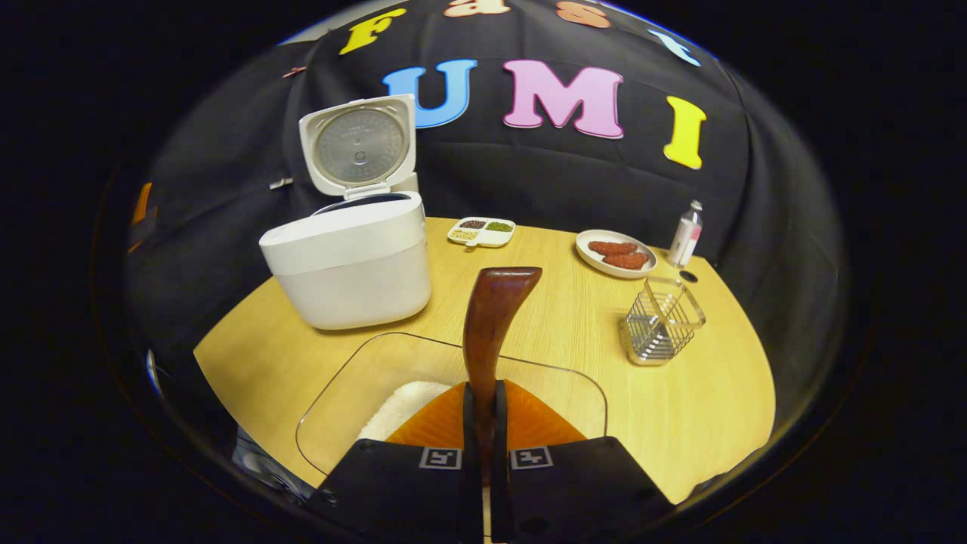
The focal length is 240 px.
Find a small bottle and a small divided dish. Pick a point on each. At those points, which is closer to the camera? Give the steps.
Small bottle: at (690, 224), depth ≈ 40.1 cm
Small divided dish: at (474, 235), depth ≈ 57.7 cm
Comparison: 40.1 < 57.7
Answer: small bottle
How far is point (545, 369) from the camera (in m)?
0.266
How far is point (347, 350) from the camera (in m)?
0.281
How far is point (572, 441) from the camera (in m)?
0.069
